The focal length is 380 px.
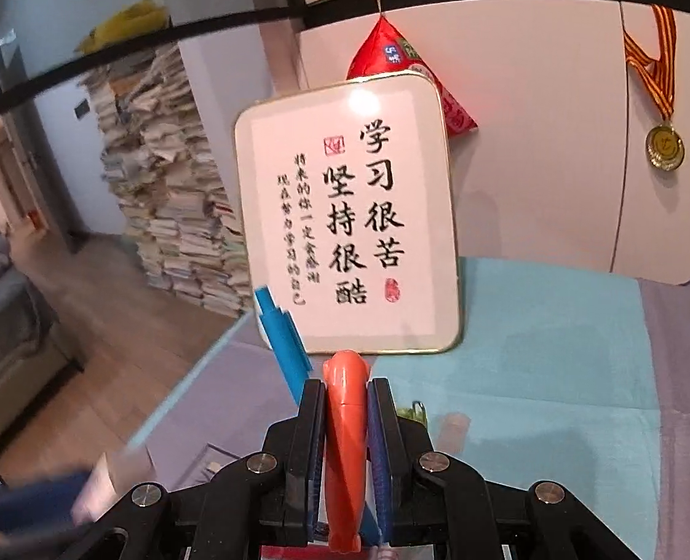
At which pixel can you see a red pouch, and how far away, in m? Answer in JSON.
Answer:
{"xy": [391, 51], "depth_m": 0.440}

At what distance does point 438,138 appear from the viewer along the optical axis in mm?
285

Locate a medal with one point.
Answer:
[664, 145]

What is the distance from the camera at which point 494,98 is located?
0.472 metres

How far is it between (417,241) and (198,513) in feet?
0.887

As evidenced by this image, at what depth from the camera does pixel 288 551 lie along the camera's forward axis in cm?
11.6

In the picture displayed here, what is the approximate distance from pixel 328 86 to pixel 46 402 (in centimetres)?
158.5

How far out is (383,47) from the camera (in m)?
0.445

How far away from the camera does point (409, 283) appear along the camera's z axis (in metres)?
0.314

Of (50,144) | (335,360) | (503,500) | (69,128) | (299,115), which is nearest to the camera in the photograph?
(503,500)

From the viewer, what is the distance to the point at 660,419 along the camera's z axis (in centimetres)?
20.0

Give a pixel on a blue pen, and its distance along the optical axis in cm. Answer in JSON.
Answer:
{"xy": [283, 339], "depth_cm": 15.7}

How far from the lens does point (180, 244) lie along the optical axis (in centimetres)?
126.8

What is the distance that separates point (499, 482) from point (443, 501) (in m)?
0.189

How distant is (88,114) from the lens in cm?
172.4

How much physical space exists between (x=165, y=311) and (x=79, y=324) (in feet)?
1.980

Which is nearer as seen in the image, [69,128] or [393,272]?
[393,272]

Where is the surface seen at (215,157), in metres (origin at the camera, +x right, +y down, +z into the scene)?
(-0.279, -0.267, 0.759)

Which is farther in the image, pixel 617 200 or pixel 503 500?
pixel 617 200

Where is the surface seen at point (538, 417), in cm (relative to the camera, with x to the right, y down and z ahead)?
(14.4, 10.1, 24.3)
